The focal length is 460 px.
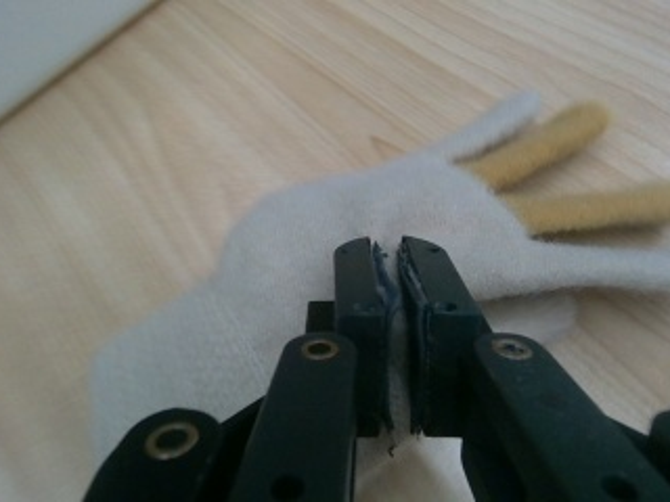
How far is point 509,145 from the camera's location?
15.4cm

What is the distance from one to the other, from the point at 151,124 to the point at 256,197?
0.207 ft

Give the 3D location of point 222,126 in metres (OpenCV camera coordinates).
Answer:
(-0.046, -0.051, 0.188)

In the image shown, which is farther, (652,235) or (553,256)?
(652,235)

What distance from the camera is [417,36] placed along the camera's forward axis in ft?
0.651

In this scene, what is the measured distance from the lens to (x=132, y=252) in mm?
166

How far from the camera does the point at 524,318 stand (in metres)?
0.119

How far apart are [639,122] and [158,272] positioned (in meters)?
0.184

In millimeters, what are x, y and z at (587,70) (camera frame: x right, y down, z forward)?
(101, -73, 179)

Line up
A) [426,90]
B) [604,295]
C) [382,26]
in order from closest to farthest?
[604,295] → [426,90] → [382,26]

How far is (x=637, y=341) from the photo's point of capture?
130 mm

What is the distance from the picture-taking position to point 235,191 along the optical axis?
0.173 meters

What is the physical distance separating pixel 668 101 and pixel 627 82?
0.016 meters

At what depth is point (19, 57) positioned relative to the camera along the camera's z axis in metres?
0.194

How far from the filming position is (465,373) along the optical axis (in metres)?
0.075

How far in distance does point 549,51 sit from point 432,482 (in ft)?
0.561

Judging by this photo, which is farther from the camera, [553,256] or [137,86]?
[137,86]

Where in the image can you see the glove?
(302, 241)
